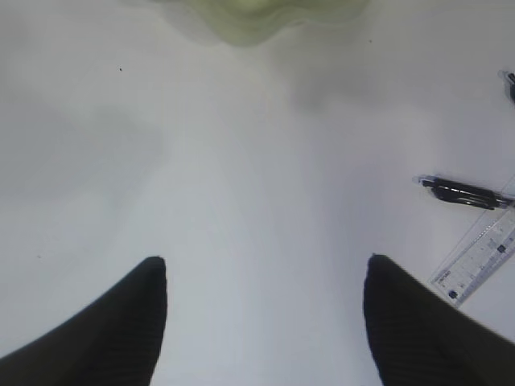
Query: Distance between end-effector fingertips and the ruler? Round it. Spell it out.
Result: Ten inches.
Query: Can you tell me the distance from the gripper's fingers to the pen at pixel <447, 190>? Round it. Spell it out.
Result: Nine inches.
